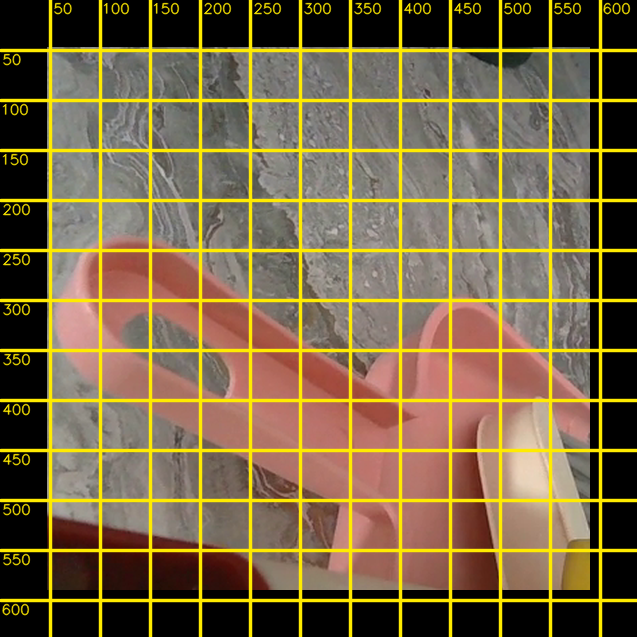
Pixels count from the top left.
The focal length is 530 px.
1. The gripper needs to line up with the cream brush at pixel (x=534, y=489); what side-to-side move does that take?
The TCP must translate sideways to align with the cream brush at pixel (x=534, y=489), by 41 millimetres right.
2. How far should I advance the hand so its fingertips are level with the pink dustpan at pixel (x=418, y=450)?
Only counting the approach direction, the pink dustpan at pixel (x=418, y=450) is forward of the fingertip plane by 74 millimetres.
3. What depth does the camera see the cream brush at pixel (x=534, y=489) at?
From the viewpoint of this photo, the cream brush at pixel (x=534, y=489) is 154 millimetres away.
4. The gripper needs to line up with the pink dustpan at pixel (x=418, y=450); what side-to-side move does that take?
I need to move sideways to line up with the pink dustpan at pixel (x=418, y=450), and the move is 8 millimetres right.
